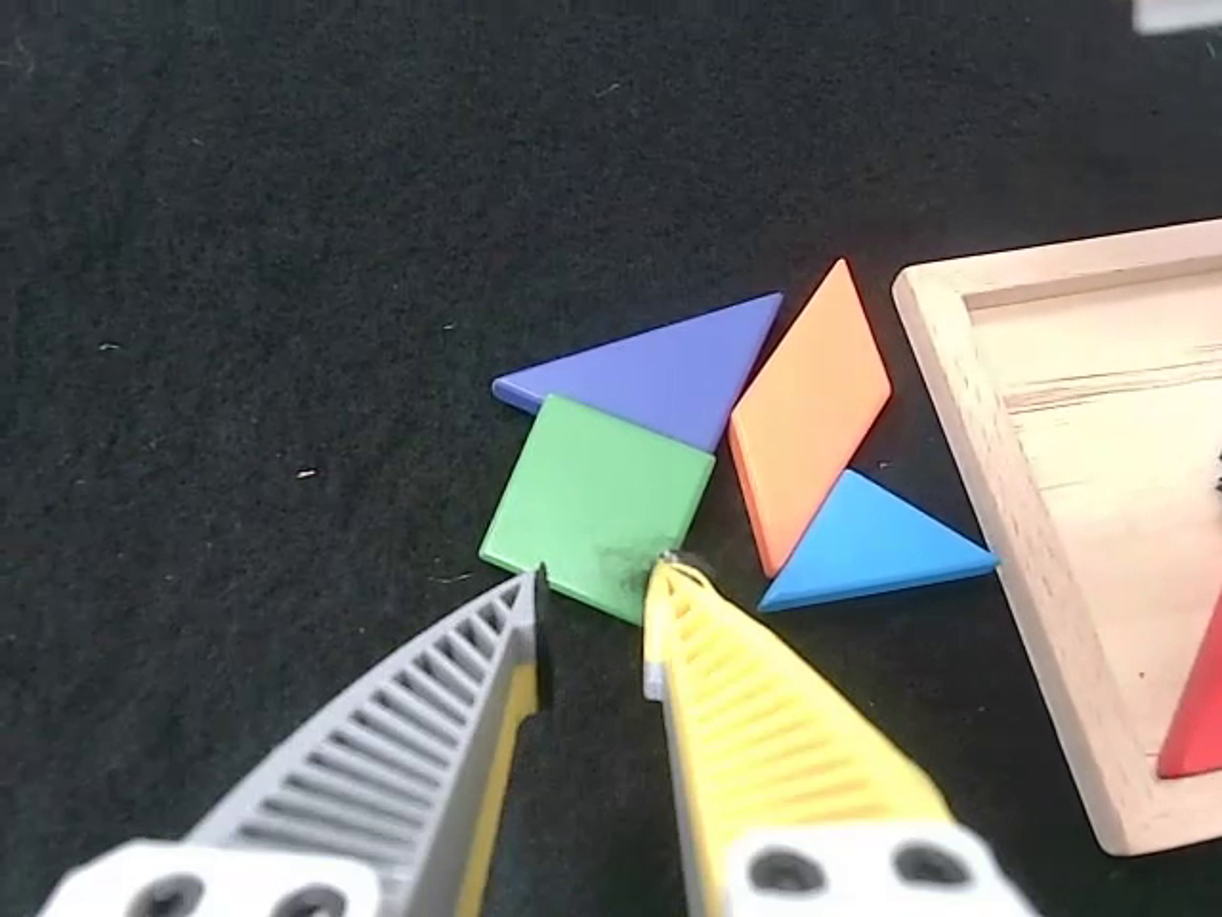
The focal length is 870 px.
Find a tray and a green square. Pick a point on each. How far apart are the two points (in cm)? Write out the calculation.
Tray: pixel (1072, 358), depth ~ 18.6 cm
Green square: pixel (600, 497), depth ~ 16.0 cm
Gap across the image ~ 10.5 cm
Depth gap = 18.6 - 16.0 = 2.6 cm
Straight-line distance = sqrt(gap across the image**2 + depth gap**2) = sqrt(10.5**2 + 2.6**2) = 10.8 cm
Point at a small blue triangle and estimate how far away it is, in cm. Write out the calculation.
Position in the image: (867, 545)
Opposite edges: (858, 474), (879, 591)
Span in pixels = sqrt((879 - 858)**2 + (591 - 474)**2) = 119 px
Physical span ~ 2.3 cm
Distance from the camera = focal length * physical span / span in pixels = 870 * 2.3 / 119 = 16.8 cm
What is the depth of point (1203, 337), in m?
0.188
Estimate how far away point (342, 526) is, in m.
0.170
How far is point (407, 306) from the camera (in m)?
0.190
